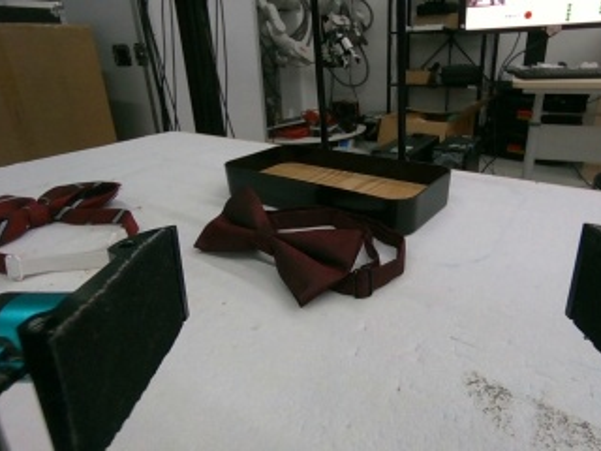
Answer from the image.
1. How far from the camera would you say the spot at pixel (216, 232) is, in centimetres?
28.8 cm
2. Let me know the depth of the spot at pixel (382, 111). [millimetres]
3385 mm
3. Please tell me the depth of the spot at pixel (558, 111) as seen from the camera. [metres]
2.156 m
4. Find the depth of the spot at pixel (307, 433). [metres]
0.153 m
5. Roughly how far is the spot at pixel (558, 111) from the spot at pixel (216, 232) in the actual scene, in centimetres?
247.7 cm
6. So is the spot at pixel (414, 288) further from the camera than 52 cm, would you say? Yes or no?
No
